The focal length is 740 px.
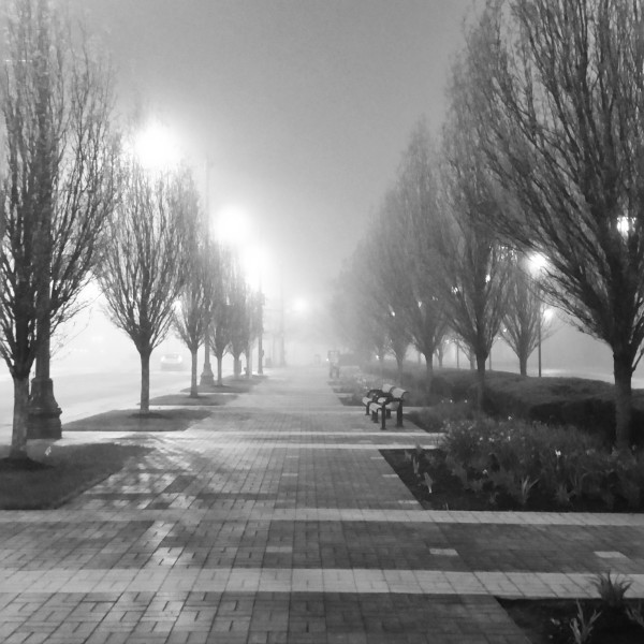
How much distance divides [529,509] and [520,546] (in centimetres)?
167

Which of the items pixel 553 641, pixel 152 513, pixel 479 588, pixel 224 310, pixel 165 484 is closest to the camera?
pixel 553 641

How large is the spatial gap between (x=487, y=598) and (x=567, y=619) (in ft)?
2.05

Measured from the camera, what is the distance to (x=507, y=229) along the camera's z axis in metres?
10.2

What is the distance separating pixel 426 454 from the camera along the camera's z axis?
37.7 feet

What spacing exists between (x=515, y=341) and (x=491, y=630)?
20.7 meters

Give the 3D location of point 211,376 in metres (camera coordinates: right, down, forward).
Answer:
(-5.18, 2.55, 34.66)

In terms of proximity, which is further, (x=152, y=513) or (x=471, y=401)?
(x=471, y=401)

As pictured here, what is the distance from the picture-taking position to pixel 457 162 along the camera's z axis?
12602 millimetres

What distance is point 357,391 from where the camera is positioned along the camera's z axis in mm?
28281

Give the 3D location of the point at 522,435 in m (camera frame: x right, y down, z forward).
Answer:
(2.83, 1.60, 10.41)

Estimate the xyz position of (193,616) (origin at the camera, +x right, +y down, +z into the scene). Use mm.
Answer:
(-826, 1896, 4738)

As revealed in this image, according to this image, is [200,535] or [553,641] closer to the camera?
[553,641]

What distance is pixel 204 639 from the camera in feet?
14.4

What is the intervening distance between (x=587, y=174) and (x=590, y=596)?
18.9ft

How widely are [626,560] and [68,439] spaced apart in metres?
10.9

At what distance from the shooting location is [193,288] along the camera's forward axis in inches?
982

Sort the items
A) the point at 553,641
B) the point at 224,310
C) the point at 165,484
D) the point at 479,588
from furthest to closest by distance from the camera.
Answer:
the point at 224,310 → the point at 165,484 → the point at 479,588 → the point at 553,641

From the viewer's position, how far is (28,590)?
5238 mm

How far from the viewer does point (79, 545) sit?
6.47 meters

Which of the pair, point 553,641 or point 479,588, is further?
point 479,588

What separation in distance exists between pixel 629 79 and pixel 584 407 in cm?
527
